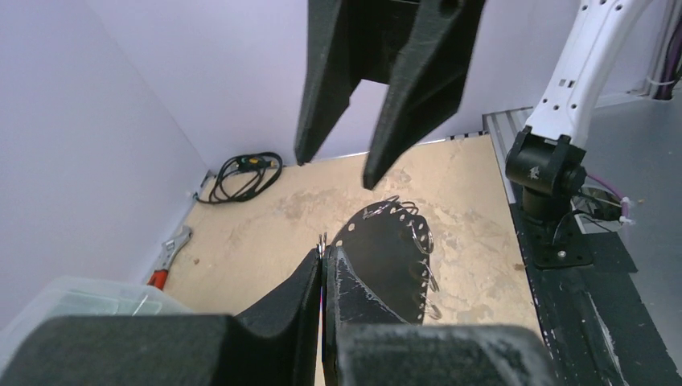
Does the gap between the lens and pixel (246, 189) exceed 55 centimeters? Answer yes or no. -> yes
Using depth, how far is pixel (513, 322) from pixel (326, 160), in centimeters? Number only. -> 52.8
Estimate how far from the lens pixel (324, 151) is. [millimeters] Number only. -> 869
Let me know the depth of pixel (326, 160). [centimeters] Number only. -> 82.4
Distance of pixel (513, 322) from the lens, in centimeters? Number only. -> 43.7
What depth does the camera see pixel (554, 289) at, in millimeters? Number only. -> 445
